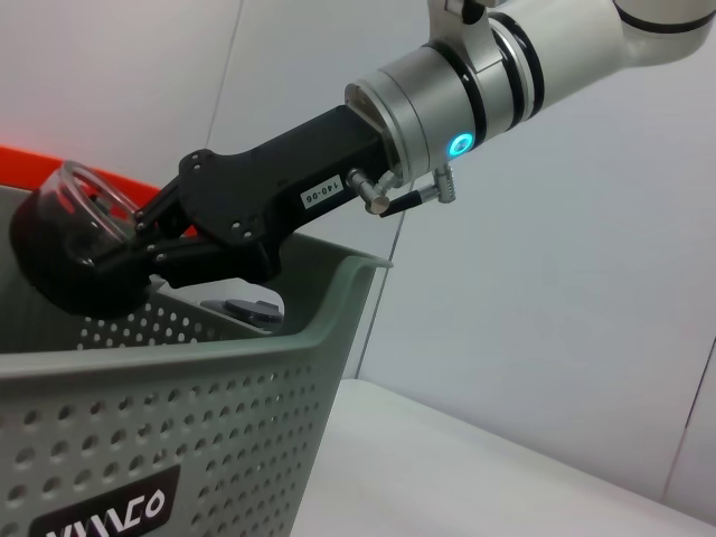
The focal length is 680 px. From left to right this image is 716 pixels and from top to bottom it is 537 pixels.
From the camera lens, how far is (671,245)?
768 mm

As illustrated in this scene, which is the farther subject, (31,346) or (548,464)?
(548,464)

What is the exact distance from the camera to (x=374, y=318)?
909mm

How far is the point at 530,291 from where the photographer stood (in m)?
0.828

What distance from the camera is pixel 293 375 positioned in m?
0.288

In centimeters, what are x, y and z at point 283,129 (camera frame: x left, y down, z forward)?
(6.3, -13.5, 63.9)

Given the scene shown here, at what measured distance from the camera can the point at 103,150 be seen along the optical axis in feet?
1.566

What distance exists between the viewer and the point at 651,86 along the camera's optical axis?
2.565 feet

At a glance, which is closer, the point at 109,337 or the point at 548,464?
the point at 109,337

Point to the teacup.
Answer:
(60, 241)

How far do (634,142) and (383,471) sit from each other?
47.8 cm

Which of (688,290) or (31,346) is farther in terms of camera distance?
(688,290)

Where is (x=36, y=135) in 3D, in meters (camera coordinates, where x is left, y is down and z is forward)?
(0.197, -0.086, 0.432)

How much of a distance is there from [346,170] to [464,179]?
21.97 inches

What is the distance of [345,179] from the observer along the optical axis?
333mm

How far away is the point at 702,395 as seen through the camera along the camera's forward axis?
2.467ft

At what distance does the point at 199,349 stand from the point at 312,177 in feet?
0.435

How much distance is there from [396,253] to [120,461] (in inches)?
28.04
